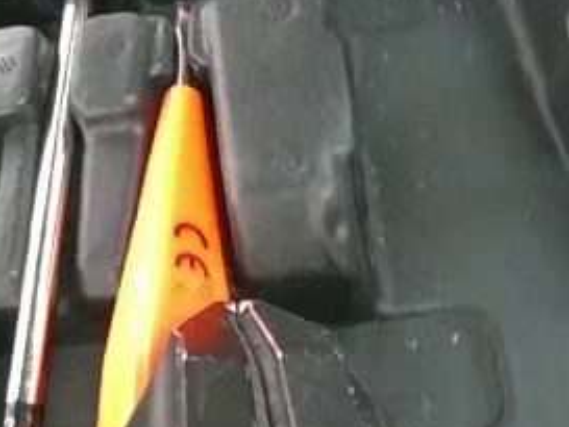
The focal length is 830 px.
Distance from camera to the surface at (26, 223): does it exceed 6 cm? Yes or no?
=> Yes.
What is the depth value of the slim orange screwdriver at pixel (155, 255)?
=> 12.7 cm.
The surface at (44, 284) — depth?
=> 11.3 cm.
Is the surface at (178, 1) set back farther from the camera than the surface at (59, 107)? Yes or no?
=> Yes.
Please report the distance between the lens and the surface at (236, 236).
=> 11.4 cm.
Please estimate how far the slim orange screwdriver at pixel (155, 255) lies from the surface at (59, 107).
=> 2.8 cm.
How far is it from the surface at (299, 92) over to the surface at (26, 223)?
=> 4.5 cm.
